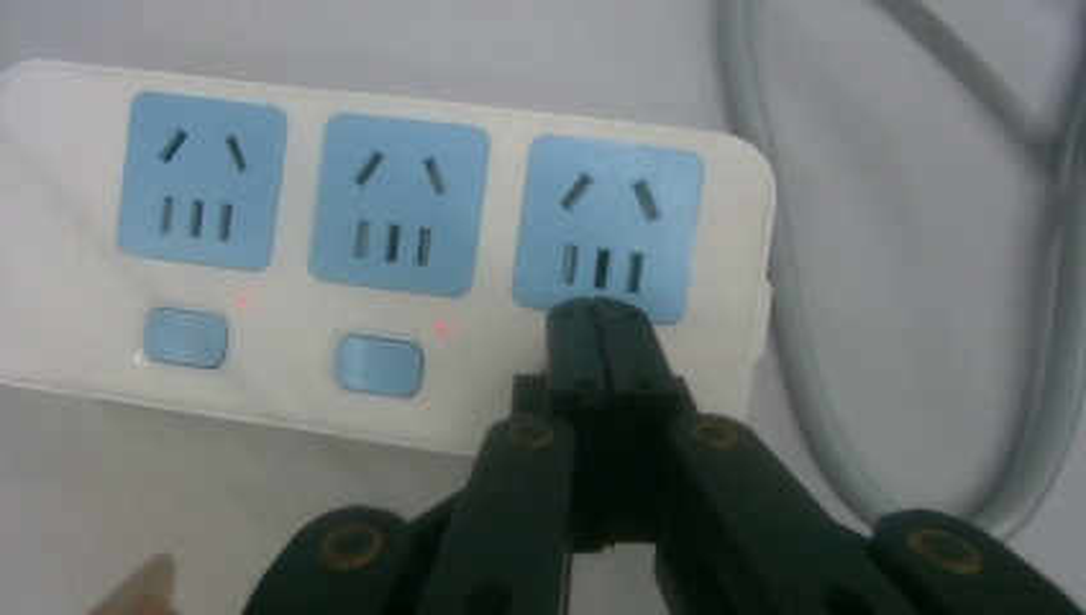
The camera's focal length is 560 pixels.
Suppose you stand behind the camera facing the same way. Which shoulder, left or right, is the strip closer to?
right
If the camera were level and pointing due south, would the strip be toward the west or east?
west
